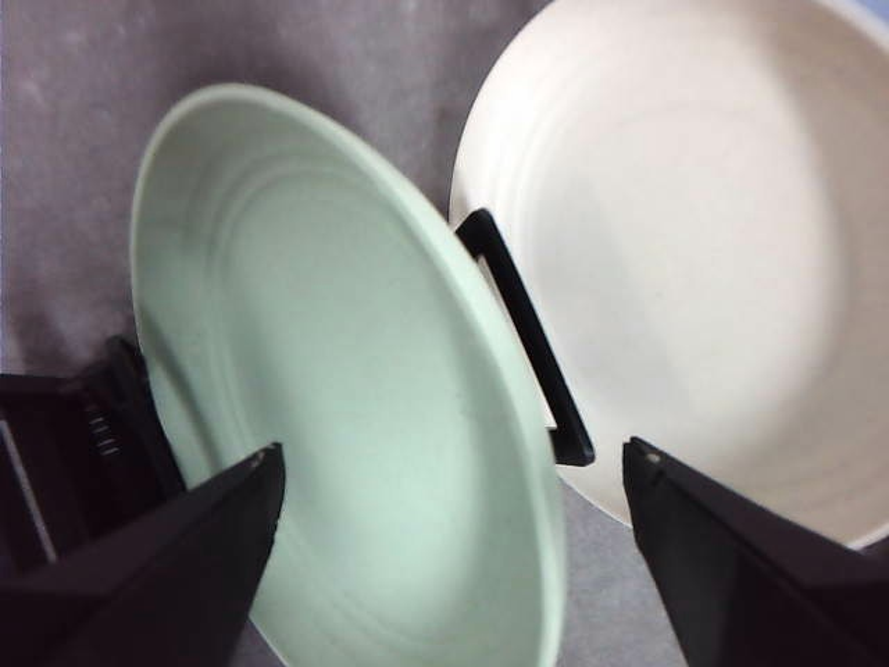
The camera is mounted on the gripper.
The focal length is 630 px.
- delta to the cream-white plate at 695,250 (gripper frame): right 85 millimetres, up 21 millimetres and forward 105 millimetres
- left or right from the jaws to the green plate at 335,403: left
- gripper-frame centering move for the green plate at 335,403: left 39 millimetres and down 23 millimetres
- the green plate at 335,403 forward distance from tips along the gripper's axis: 73 millimetres
